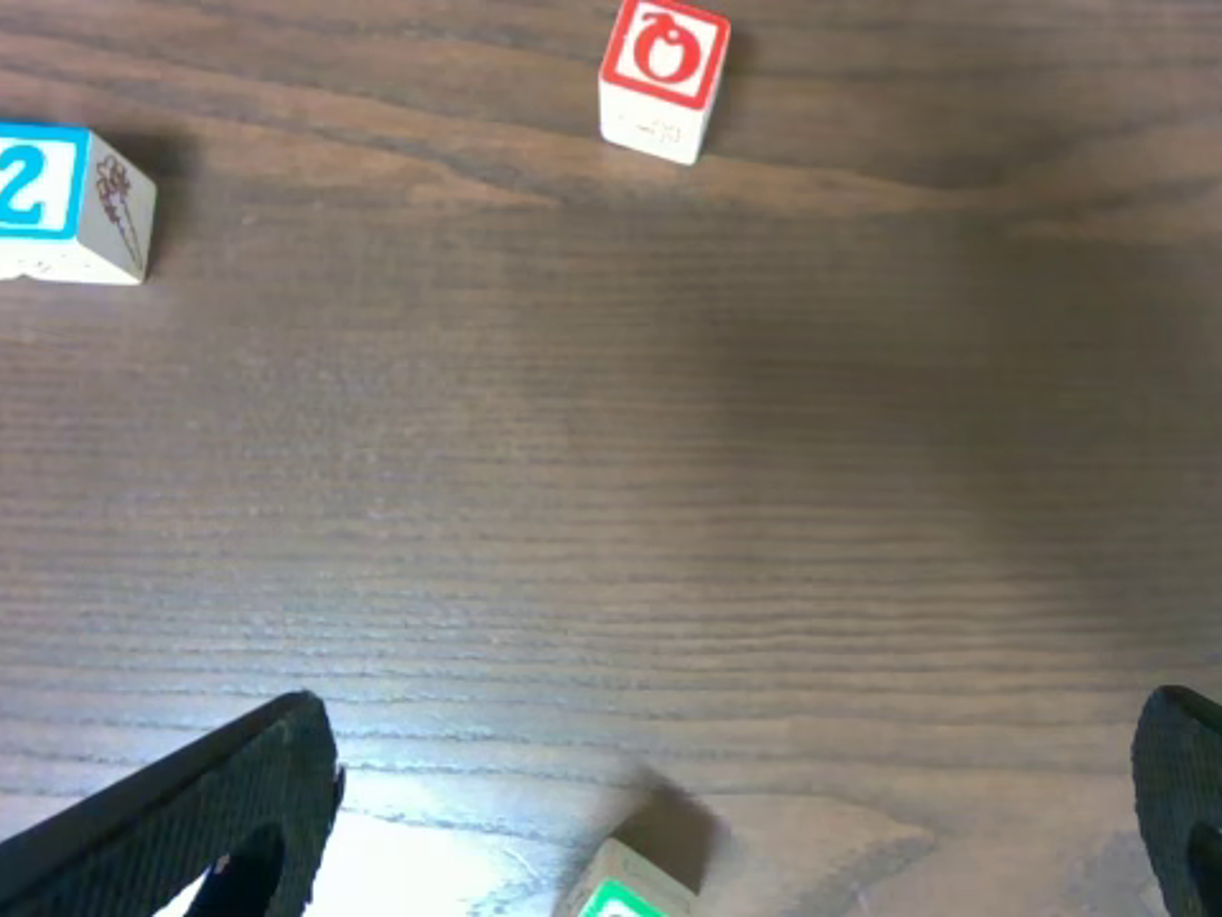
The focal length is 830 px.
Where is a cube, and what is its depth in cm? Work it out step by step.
Location: (665, 110)
Edge pixels: (603, 60), (716, 94)
Size in pixels = sqrt((716 - 603)^2 + (94 - 60)^2) = 118 px
Physical size: about 3.1 cm
Distance = focal length * physical size / size in pixels = 830 * 3.1 / 118 = 21.8 cm
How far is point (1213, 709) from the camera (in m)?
0.087
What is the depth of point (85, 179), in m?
0.198
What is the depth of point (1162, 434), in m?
0.254
